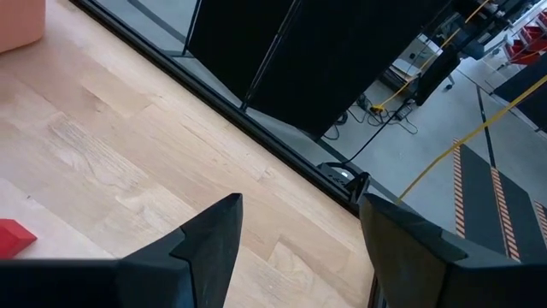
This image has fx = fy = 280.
**Question:** Find the distance between the red block at pixel (15, 236) and the camera.
**Answer:** 23.9 cm.

**Question:** Is the red block at pixel (15, 236) higher or lower than the gripper's aim point in the wrist camera, and by what distance?
**Answer:** Down 9.5 cm.

**Question:** If you want to line up with the red block at pixel (15, 236), is it a left or a right move?
**Answer:** Left.

